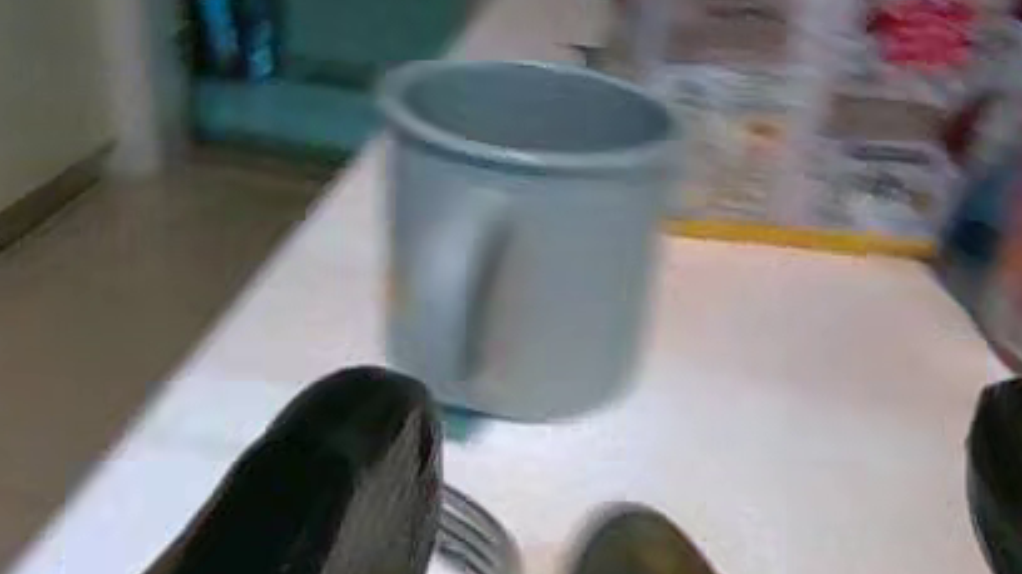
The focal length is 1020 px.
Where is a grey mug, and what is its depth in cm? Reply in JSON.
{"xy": [514, 229], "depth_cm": 24.3}
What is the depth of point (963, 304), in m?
0.377
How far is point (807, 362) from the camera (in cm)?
32.5
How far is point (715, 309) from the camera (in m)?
0.349
